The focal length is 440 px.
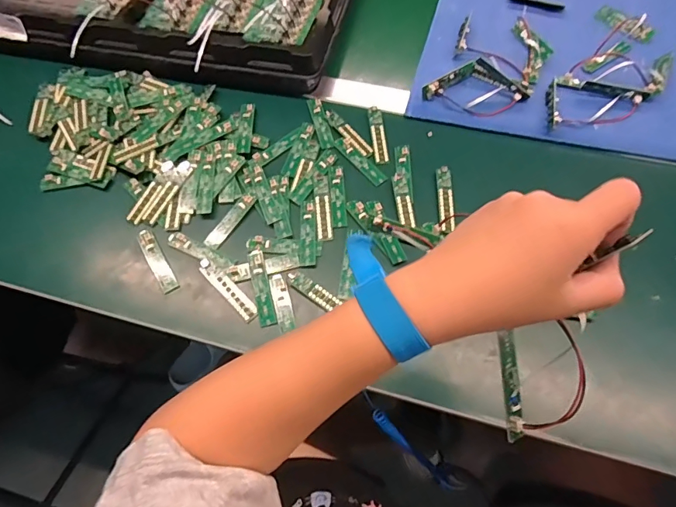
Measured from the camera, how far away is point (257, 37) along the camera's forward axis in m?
0.600

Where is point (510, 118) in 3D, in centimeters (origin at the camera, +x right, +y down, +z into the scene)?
(22.1, -17.3, 56.2)

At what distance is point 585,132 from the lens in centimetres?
53.9

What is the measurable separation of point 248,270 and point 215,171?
13.6 cm

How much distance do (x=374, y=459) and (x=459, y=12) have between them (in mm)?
656

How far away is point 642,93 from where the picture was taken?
55.0 centimetres

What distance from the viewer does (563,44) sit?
617mm

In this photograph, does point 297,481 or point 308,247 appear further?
point 297,481

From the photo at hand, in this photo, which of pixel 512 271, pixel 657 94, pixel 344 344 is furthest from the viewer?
pixel 657 94

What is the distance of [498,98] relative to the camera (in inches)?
22.31

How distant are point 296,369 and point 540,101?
49.2 centimetres

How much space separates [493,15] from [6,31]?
69.1cm

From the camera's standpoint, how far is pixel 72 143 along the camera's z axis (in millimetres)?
568

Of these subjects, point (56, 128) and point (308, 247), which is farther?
point (56, 128)

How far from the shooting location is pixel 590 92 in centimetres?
55.5

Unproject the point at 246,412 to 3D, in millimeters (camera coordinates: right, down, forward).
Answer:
(-52, 91, 254)

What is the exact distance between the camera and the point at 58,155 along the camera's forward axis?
559 mm

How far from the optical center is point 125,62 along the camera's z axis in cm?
61.8

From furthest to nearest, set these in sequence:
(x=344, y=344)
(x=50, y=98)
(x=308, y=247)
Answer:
(x=50, y=98)
(x=308, y=247)
(x=344, y=344)

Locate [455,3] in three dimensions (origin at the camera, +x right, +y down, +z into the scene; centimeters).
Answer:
(17.5, -37.1, 65.3)

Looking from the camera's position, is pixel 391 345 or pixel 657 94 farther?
pixel 657 94

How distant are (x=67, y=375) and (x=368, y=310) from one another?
1.083 meters

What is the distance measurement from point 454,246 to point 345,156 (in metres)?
0.336
